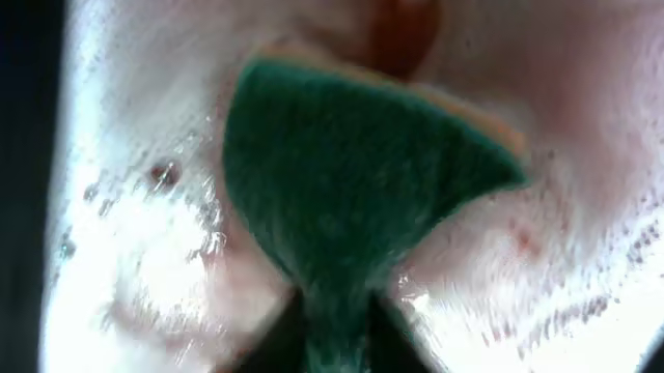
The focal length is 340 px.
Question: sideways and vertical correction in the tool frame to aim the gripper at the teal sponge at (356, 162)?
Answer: Right by 0.6 cm and up by 4.2 cm.

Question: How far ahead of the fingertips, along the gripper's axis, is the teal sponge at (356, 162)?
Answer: 0.6 cm.

